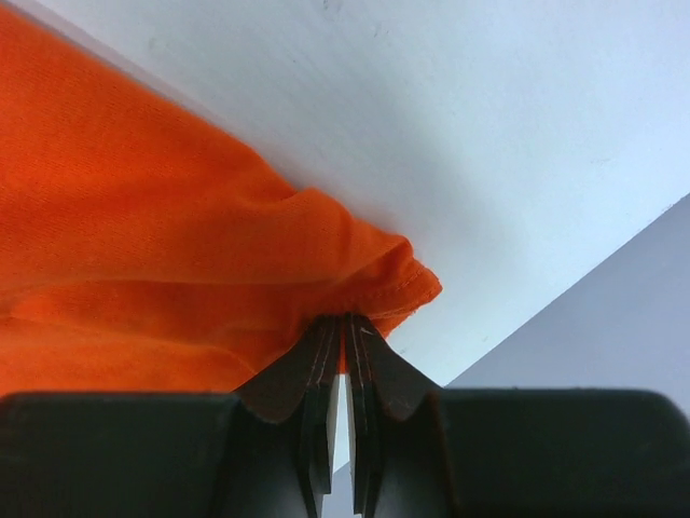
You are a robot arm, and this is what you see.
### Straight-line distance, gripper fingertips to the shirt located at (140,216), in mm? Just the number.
76

